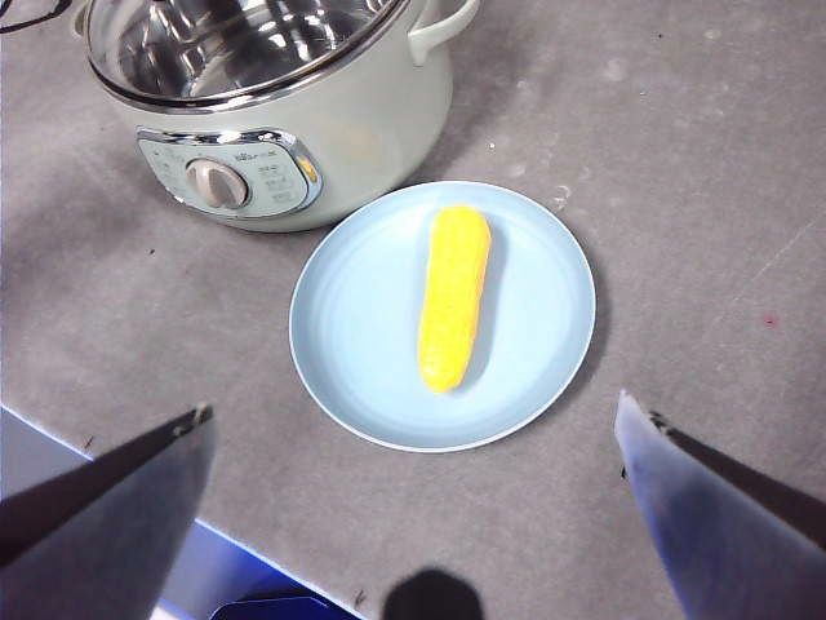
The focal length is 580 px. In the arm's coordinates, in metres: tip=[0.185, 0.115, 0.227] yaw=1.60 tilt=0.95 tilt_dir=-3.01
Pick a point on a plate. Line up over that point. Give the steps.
Plate: pixel (359, 289)
Where the gripper would land: (479, 572)
Offset right in the picture ≈ -0.077 m
Offset up in the picture ≈ 0.185 m
Picture right, in the arm's axes = (cos(yaw), sin(yaw)) = (cos(1.60), sin(1.60)) = (-0.029, 1.000)
Picture up, in the arm's axes = (-sin(yaw), cos(yaw)) = (-1.000, -0.029)
Move = offset right × picture right + offset up × picture up = -0.077 × (-0.029, 1.000) + 0.185 × (-1.000, -0.029) = (-0.183, -0.082) m
Target = tip + move = (0.185, 0.115) + (-0.183, -0.082) = (0.002, 0.033) m
Length of the move = √((-0.183)² + (-0.082)²) = 0.201 m
Lined up before moving (within 0.02 m)? 0.201 ≥ 0.02, so no
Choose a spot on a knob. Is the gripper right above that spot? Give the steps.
Knob: pixel (213, 180)
Where the gripper would land: (479, 572)
Offset right in the picture ≈ -0.156 m
Offset up in the picture ≈ 0.223 m
Picture right, in the arm's axes = (cos(yaw), sin(yaw)) = (cos(1.60), sin(1.60)) = (-0.029, 1.000)
Picture up, in the arm's axes = (-sin(yaw), cos(yaw)) = (-1.000, -0.029)
Move = offset right × picture right + offset up × picture up = -0.156 × (-0.029, 1.000) + 0.223 × (-1.000, -0.029) = (-0.218, -0.162) m
Target = tip + move = (0.185, 0.115) + (-0.218, -0.162) = (-0.033, -0.047) m
Length of the move = √((-0.218)² + (-0.162)²) = 0.272 m
Lined up (within 0.02 m)? 0.272 ≥ 0.02, so no
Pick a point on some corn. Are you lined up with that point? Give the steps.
Corn: pixel (460, 233)
Where the gripper would land: (479, 572)
Offset right in the picture ≈ 0.000 m
Offset up in the picture ≈ 0.197 m
Picture right, in the arm's axes = (cos(yaw), sin(yaw)) = (cos(1.60), sin(1.60)) = (-0.029, 1.000)
Picture up, in the arm's axes = (-sin(yaw), cos(yaw)) = (-1.000, -0.029)
Move = offset right × picture right + offset up × picture up = 0.000 × (-0.029, 1.000) + 0.197 × (-1.000, -0.029) = (-0.197, -0.006) m
Target = tip + move = (0.185, 0.115) + (-0.197, -0.006) = (-0.012, 0.109) m
Length of the move = √((-0.197)² + (-0.006)²) = 0.197 m
Lined up (within 0.02 m)? 0.197 ≥ 0.02, so no
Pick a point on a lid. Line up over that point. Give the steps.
Lid: pixel (178, 52)
Where the gripper would land: (479, 572)
Offset right in the picture ≈ -0.211 m
Offset up in the picture ≈ 0.362 m
Picture right, in the arm's axes = (cos(yaw), sin(yaw)) = (cos(1.60), sin(1.60)) = (-0.029, 1.000)
Picture up, in the arm's axes = (-sin(yaw), cos(yaw)) = (-1.000, -0.029)
Move = offset right × picture right + offset up × picture up = -0.211 × (-0.029, 1.000) + 0.362 × (-1.000, -0.029) = (-0.356, -0.221) m
Target = tip + move = (0.185, 0.115) + (-0.356, -0.221) = (-0.171, -0.106) m
Length of the move = √((-0.356)² + (-0.221)²) = 0.419 m
Lined up before moving (within 0.02 m)? 0.419 ≥ 0.02, so no
